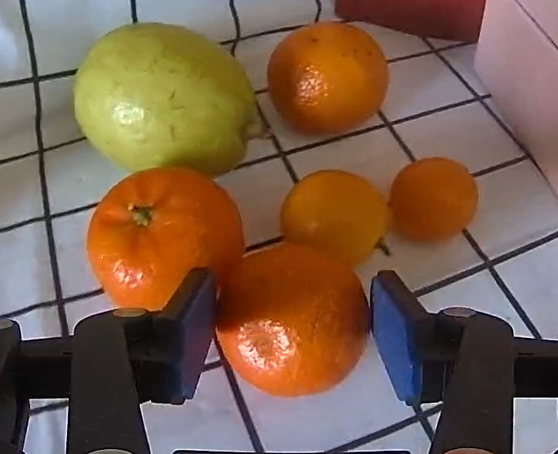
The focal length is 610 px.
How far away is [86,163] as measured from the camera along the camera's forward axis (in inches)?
9.50

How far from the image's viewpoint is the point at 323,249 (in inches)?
7.30

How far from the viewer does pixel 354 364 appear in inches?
6.58

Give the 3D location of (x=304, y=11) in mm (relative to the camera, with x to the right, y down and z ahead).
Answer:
(12, -106, 289)

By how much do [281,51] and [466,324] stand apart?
0.158 m

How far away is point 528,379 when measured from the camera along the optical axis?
9.1 centimetres

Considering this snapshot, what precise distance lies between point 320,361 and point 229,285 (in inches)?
1.28

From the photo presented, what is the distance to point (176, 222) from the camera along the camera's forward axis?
0.573 feet

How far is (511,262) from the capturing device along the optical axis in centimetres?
20.7

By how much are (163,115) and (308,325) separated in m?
0.087

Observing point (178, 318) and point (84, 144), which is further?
point (84, 144)

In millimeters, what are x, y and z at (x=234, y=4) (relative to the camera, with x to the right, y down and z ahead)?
(-21, -101, 267)

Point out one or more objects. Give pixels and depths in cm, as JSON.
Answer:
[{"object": "mandarin", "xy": [291, 318], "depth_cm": 15.7}, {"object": "green lemon", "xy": [164, 98], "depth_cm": 19.7}]

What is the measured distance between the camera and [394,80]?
27.1 cm

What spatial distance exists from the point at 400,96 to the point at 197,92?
0.344 feet

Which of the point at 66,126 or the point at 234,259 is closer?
the point at 234,259

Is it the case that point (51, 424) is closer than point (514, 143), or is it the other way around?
point (51, 424)

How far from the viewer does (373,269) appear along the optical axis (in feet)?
0.679
